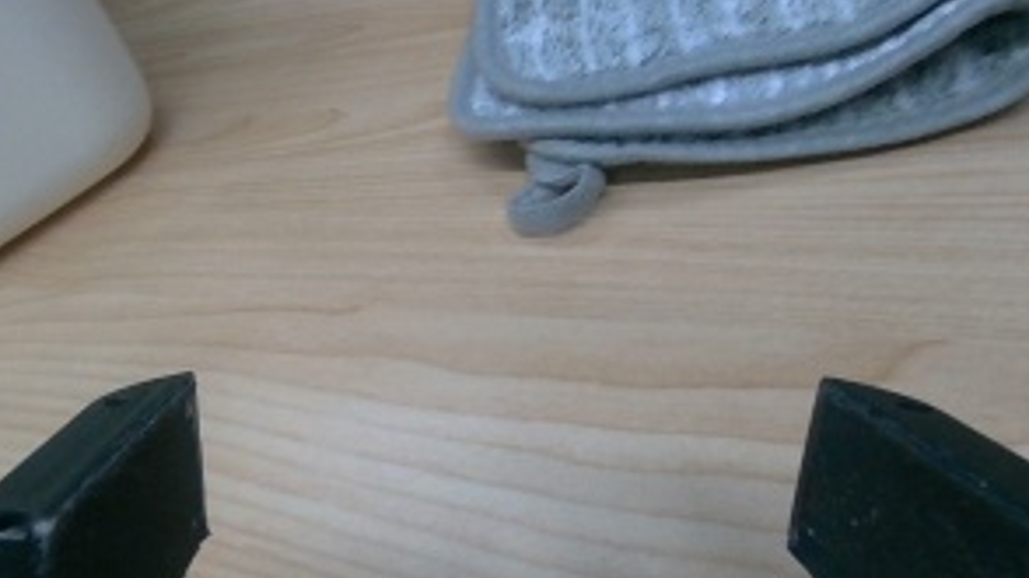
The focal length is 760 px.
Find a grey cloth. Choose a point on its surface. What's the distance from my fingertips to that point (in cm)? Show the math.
Where the fingertips would meet: at (482, 429), depth: about 11.2 cm
Grey cloth: at (638, 61), depth: about 20.1 cm
Forward = object depth - fingertip depth = 20.1 - 11.2 = 8.9 cm
Right of the fingertips: about 4.9 cm
Down from the fingertips: about -9.2 cm
Total distance = sqrt(forward^2 + right^2 + down^2) = sqrt(8.9^2 + 4.9^2 + (-9.2)^2) = 13.7 cm
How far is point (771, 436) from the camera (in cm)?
15.0
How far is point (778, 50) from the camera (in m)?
0.190
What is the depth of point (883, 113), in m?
0.184
